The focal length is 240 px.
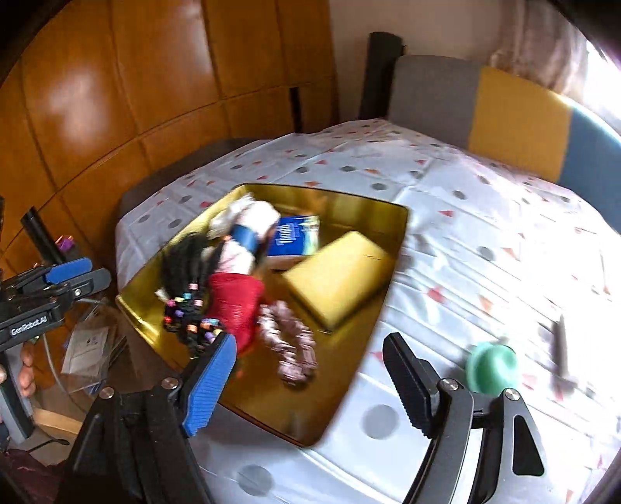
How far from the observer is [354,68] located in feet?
3.283

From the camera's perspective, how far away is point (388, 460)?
139 mm

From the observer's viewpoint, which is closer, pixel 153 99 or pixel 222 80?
pixel 153 99

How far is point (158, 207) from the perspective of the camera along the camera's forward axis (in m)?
0.480

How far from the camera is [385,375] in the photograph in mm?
192

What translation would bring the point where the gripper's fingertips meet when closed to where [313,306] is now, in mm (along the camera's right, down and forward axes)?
(3, -4, 85)

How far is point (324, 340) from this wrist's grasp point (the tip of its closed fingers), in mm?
98

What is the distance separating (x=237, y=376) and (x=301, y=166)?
1.485 feet

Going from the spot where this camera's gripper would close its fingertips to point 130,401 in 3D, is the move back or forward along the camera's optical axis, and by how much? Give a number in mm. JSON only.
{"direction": "back", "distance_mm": 72}

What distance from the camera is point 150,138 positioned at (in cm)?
65.7

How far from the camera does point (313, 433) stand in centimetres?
16.3

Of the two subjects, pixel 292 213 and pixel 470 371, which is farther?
pixel 292 213

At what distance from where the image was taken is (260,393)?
7.53 inches

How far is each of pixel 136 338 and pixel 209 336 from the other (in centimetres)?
15.7

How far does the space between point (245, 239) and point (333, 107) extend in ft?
4.463

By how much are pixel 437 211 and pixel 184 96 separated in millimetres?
972

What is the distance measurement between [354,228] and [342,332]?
0.536 feet

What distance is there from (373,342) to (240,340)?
0.128m

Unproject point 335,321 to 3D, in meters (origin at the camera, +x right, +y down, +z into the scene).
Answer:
(0.024, 0.047, 0.211)

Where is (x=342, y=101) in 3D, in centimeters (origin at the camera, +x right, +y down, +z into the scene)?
(21.4, -105.9, 121.4)

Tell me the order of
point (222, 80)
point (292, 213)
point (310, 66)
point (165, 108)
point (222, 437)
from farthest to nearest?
point (310, 66) → point (222, 80) → point (165, 108) → point (292, 213) → point (222, 437)

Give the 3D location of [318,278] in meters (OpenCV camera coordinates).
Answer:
(0.009, 0.008, 0.232)

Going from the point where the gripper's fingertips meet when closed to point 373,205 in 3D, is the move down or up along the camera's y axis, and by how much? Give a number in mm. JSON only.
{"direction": "up", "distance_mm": 121}

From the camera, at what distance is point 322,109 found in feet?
3.820

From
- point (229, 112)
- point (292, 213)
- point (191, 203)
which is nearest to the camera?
point (292, 213)

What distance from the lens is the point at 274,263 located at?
0.274 meters

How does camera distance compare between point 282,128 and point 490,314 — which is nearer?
point 490,314
